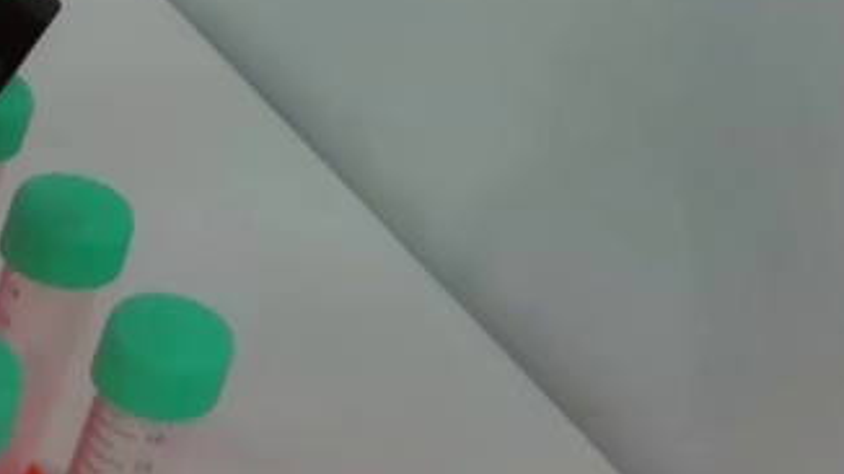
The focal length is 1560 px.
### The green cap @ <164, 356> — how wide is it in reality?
2.2cm

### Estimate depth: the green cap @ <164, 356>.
26.2cm

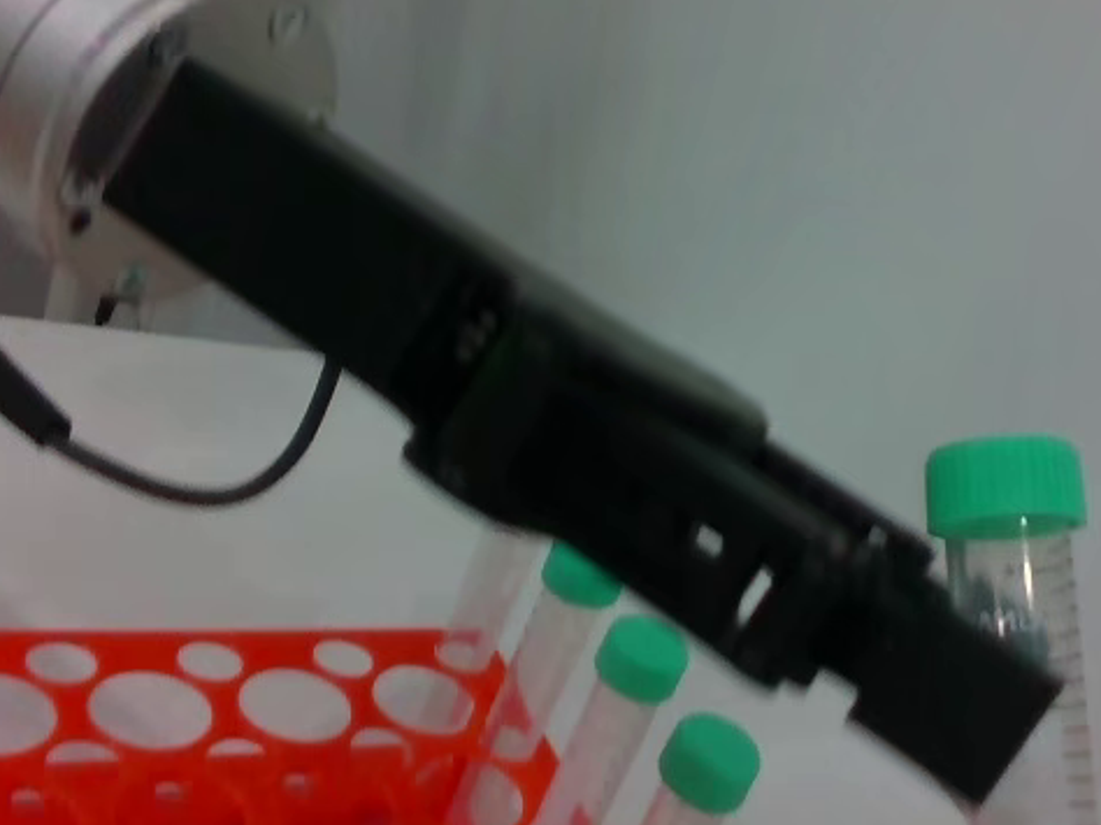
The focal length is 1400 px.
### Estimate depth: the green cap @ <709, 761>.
30.9cm

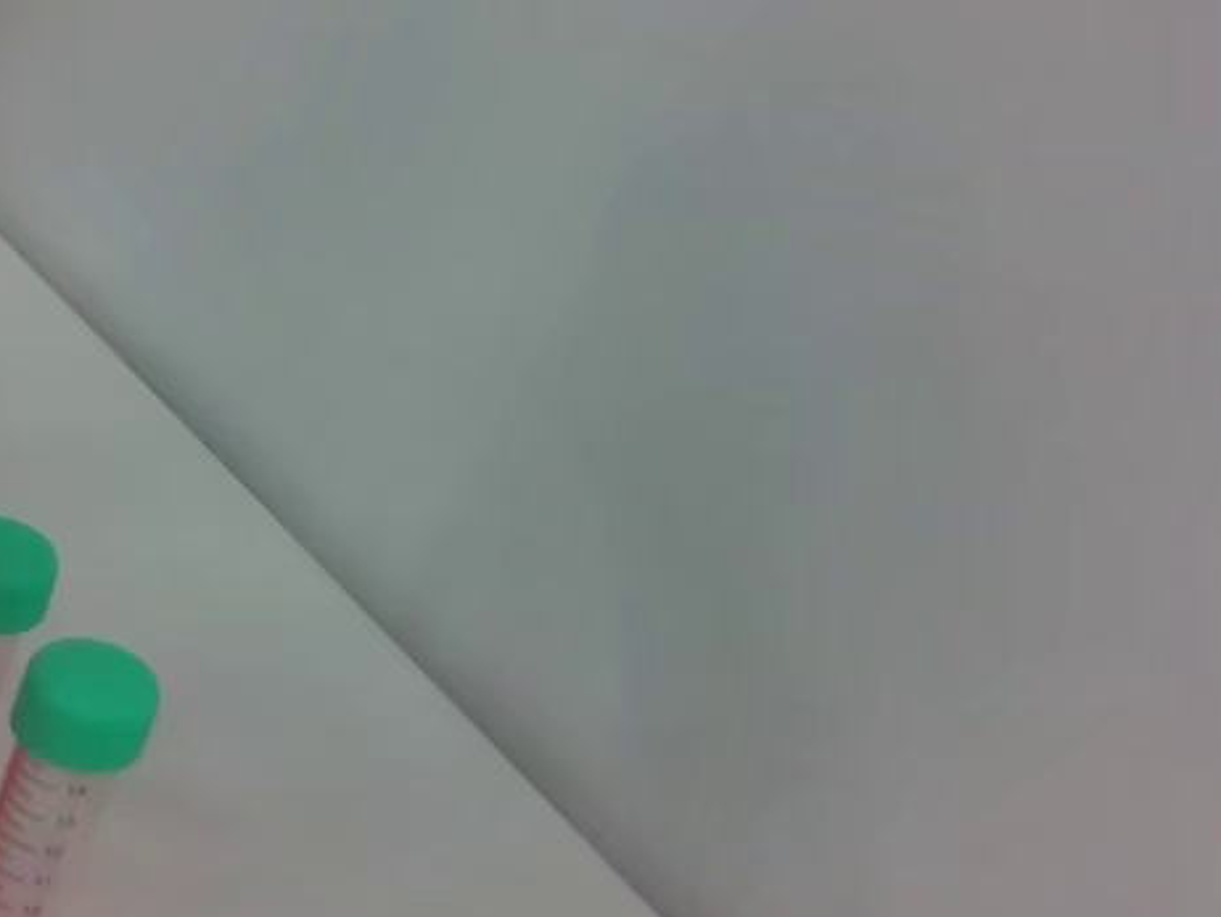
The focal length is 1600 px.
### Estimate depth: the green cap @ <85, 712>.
25.6cm

